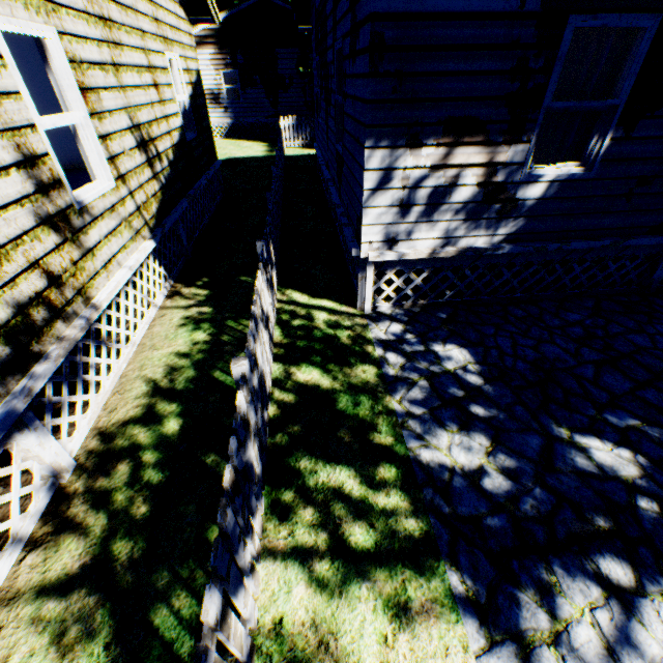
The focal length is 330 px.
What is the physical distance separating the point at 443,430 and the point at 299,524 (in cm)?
178

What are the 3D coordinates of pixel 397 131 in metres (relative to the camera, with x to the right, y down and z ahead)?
(0.78, -2.36, 3.91)

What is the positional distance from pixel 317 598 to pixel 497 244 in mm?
4813

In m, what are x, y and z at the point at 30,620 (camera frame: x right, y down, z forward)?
(-2.19, 2.10, 2.42)

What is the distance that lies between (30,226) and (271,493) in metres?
3.32

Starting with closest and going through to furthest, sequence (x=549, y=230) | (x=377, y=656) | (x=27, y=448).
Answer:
(x=377, y=656) → (x=27, y=448) → (x=549, y=230)

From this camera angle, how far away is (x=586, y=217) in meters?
4.81

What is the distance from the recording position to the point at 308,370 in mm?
4426

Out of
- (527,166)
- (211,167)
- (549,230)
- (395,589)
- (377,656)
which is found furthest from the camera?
(211,167)

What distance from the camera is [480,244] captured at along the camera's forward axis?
491cm

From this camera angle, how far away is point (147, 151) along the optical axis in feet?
18.3

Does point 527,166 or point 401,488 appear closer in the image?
point 401,488

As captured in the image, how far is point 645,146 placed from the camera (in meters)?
4.30

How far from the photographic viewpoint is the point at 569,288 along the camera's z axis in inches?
223

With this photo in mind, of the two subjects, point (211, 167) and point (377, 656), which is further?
point (211, 167)

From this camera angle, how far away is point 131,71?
5195mm

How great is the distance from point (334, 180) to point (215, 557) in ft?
24.8

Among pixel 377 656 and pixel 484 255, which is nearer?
pixel 377 656

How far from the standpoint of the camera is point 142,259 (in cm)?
488

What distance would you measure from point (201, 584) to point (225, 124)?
24.8 metres

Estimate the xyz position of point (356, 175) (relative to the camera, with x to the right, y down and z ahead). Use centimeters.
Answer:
(36, -219, 466)

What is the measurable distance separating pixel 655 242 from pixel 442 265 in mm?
3226

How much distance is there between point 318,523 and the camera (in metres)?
2.90
